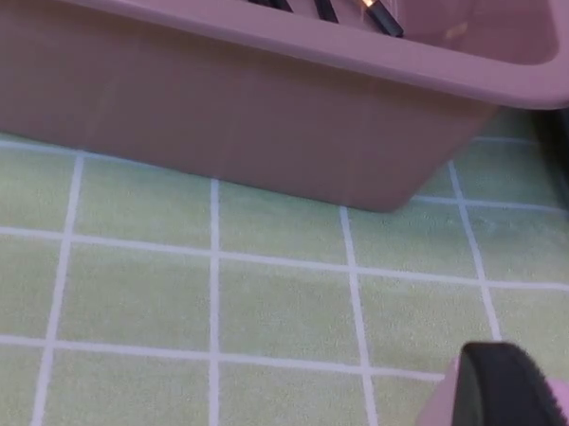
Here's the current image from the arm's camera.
(1) Which is more close to camera, pixel (80,249) or pixel (476,70)?
Solution: pixel (476,70)
(2) Depth reading at the box at pixel (180,106), in centimetres?
Solution: 27.2 cm
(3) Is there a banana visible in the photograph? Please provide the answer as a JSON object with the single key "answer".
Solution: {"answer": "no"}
(4) Does pixel (499,203) fall at a range of less than 20 cm from the camera?
Solution: nope
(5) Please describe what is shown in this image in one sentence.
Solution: A dusky pink plastic container holding some dark, slender items rests on a pale green surface with a white grid pattern, while a black and pink object is partly visible at the lower right.
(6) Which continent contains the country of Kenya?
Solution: Kenya is located in Africa.
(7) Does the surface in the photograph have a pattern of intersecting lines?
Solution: Yes, it does.
